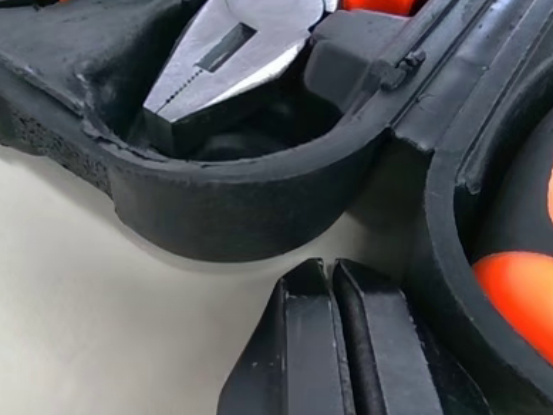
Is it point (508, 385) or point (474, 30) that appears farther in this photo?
point (474, 30)

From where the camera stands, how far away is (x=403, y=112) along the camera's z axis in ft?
0.278

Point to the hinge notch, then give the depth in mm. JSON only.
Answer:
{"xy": [384, 184], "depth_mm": 93}

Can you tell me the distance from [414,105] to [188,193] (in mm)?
37

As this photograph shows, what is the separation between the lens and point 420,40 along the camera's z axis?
0.094 meters

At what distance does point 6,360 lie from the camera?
88 mm

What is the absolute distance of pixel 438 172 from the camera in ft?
0.259

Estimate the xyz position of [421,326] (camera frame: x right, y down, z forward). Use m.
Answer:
(0.019, 0.016, 0.074)

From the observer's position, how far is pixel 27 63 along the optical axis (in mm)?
83

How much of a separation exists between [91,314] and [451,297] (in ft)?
0.198

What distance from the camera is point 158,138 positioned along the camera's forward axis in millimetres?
92

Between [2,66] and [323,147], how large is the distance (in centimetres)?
4.8

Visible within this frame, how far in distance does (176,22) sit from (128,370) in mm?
62

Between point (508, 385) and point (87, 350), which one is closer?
point (508, 385)

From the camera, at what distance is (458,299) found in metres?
0.067

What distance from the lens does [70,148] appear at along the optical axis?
0.081m

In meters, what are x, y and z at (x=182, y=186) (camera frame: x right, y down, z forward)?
(-0.012, -0.003, 0.074)
